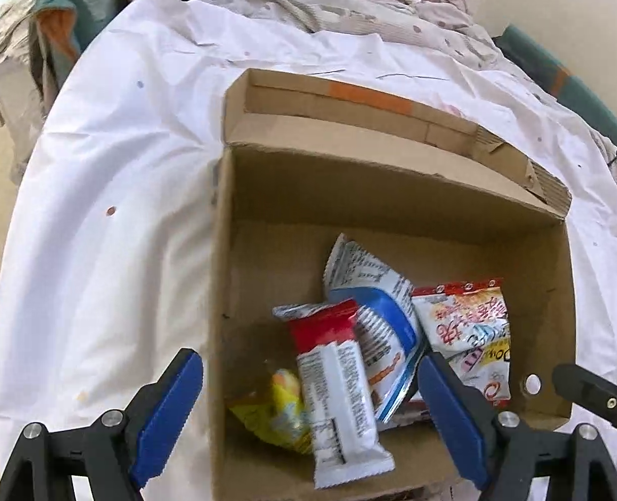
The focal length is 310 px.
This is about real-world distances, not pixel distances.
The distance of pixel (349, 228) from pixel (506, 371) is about 175 mm.
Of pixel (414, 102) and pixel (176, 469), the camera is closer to pixel (176, 469).
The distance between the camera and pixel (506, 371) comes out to 190 mm.
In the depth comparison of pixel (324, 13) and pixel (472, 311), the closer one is pixel (472, 311).
